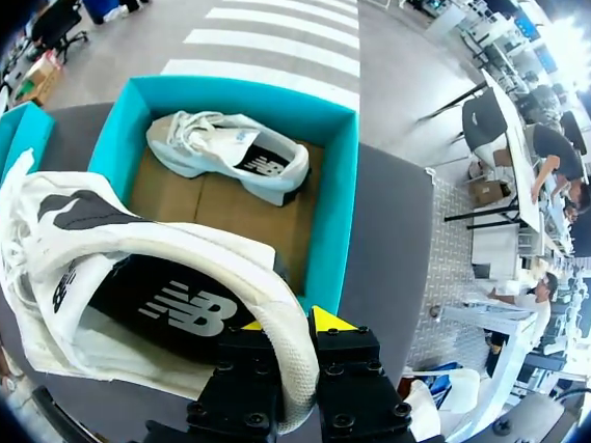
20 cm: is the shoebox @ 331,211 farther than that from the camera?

yes

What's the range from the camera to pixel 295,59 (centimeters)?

roughly 122.6 cm

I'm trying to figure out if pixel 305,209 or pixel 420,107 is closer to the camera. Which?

pixel 305,209

